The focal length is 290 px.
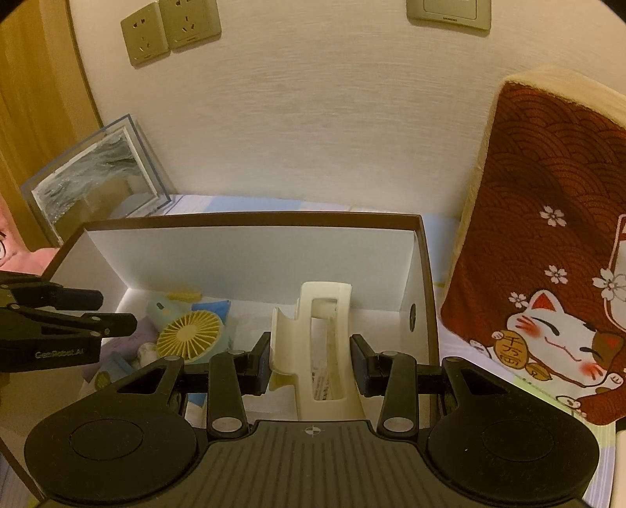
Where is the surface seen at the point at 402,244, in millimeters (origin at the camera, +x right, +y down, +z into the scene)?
(65, -18, 204)

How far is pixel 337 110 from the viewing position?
11.79 inches

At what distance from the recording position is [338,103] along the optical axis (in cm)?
29.3

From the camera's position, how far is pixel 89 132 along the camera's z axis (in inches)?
14.50

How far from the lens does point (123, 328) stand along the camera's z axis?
194mm

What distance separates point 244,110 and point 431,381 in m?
0.37

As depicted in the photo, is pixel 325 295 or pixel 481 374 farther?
pixel 325 295

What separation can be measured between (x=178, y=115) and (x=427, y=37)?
343 millimetres

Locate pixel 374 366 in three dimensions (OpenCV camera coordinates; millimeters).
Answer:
(22, 35, 100)

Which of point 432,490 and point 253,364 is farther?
point 253,364

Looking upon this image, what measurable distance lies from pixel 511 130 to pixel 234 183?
387 mm

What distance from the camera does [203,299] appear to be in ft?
1.01

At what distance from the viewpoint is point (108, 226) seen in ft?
0.81

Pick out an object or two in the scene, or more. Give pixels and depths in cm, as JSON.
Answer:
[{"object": "brown-rimmed white cardboard box", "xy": [250, 249], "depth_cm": 23.5}]

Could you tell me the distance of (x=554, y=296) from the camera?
145 mm

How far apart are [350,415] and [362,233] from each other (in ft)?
0.41

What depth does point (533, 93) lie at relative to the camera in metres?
0.09

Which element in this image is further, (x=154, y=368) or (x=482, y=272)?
(x=482, y=272)
